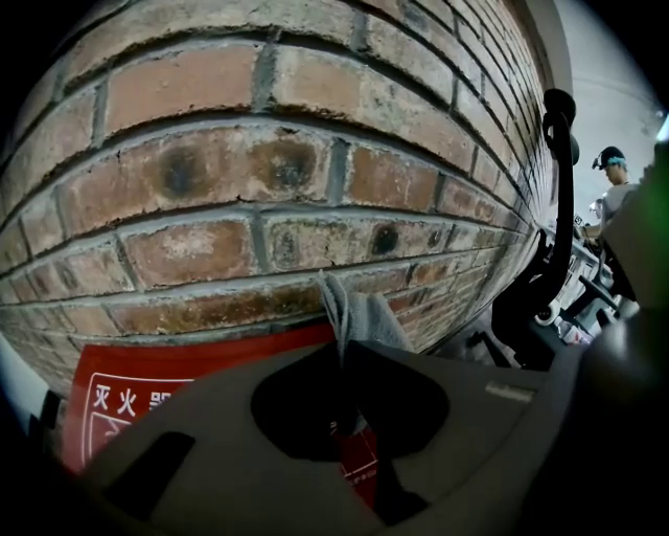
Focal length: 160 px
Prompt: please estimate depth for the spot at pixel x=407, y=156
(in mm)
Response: Around 116 millimetres

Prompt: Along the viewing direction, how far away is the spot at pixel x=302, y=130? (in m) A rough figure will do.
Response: Around 0.08 metres

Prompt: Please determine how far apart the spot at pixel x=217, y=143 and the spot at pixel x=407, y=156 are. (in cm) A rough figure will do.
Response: Around 14 centimetres

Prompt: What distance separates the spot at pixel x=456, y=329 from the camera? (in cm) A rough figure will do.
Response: Around 70 centimetres

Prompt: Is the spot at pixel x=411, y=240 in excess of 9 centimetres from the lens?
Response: Yes

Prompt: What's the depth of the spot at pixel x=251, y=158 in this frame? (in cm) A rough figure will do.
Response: Around 8 centimetres

